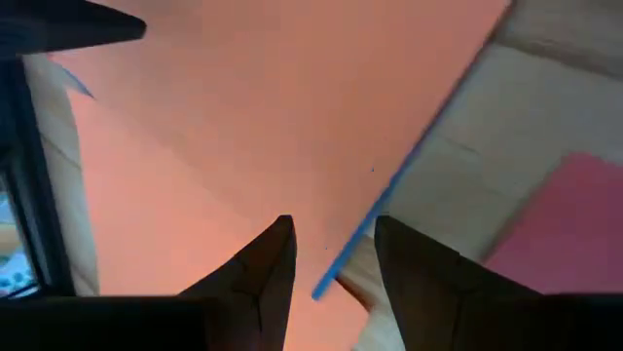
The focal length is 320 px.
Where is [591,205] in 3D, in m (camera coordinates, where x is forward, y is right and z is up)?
(0.073, 0.065, -0.007)

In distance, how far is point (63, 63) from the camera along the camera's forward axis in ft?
0.694

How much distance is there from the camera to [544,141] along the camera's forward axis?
74 mm

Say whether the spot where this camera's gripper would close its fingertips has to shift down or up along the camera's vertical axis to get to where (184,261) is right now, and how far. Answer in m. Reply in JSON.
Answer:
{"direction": "down", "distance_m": 0.035}

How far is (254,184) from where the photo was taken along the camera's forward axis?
0.138 metres

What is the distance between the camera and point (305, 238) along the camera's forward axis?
0.130m

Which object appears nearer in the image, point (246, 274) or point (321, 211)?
point (246, 274)

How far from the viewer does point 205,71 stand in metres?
0.134

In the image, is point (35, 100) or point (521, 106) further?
point (35, 100)

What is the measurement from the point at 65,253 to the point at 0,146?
147 millimetres

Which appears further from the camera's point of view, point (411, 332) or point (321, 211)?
point (321, 211)

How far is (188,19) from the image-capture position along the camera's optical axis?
0.130 meters

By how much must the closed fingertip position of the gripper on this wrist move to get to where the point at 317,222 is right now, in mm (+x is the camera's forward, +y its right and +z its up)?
(14, -8, 1)

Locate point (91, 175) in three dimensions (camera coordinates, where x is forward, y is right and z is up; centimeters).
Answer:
(24.3, -17.1, 0.2)

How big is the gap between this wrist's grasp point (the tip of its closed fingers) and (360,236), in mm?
9

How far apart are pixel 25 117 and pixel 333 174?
0.302 m

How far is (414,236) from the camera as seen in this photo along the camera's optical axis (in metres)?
0.086

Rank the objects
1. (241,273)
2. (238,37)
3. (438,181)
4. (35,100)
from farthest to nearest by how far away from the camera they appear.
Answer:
(35,100)
(238,37)
(438,181)
(241,273)

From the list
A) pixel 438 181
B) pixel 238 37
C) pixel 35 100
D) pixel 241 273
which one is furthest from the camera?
pixel 35 100

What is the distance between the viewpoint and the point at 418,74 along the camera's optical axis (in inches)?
3.37

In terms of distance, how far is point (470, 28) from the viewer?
0.075 meters

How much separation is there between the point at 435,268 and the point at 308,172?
6.1 centimetres

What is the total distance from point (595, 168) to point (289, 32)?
9.1 cm

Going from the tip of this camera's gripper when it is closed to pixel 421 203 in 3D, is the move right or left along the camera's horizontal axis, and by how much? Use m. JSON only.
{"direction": "right", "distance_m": 0.023}

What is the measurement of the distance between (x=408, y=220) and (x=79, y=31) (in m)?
0.155

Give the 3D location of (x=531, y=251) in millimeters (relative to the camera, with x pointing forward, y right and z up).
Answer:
(83, 59, -20)

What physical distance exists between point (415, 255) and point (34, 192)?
1.220ft
